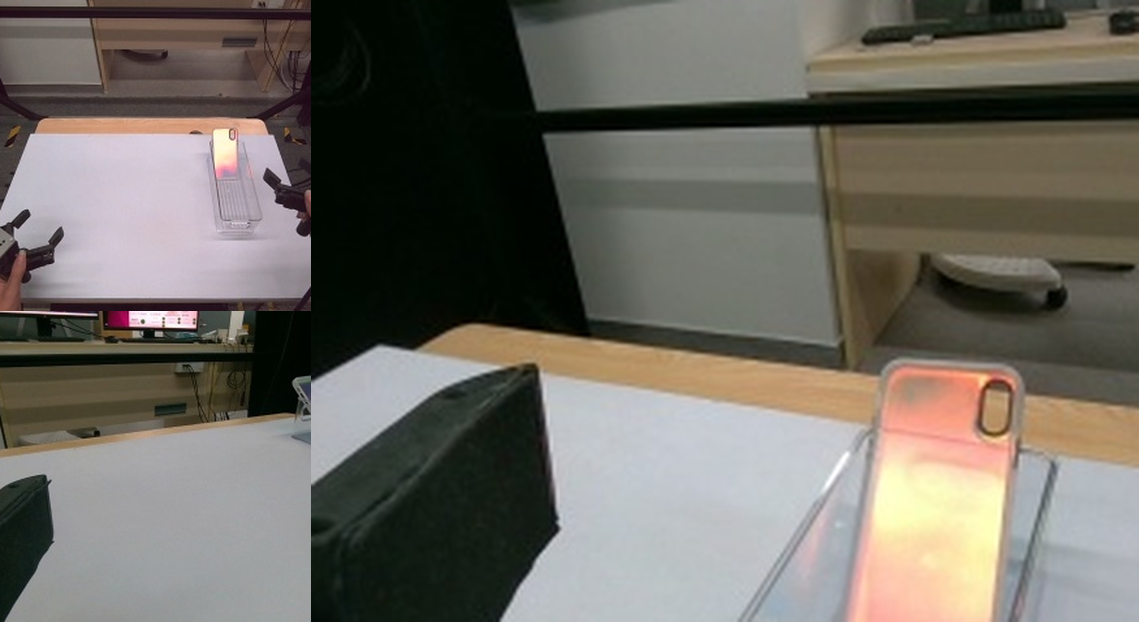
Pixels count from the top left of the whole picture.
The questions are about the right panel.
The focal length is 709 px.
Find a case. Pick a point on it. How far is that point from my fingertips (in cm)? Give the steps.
Where the fingertips would meet: pixel (876, 397), depth ≈ 11.2 cm
Case: pixel (932, 519), depth ≈ 33.9 cm
Ahead = object depth − fingertip depth = 33.9 − 11.2 = 22.7 cm
Right of the fingertips ≈ 4.5 cm
Down from the fingertips ≈ 7.5 cm
Distance = √(ahead² + right² + down²) = √(22.7² + 4.5² + 7.5²) = 24.3 cm
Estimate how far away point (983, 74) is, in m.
1.302
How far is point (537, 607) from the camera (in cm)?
38.4
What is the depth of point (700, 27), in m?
1.506
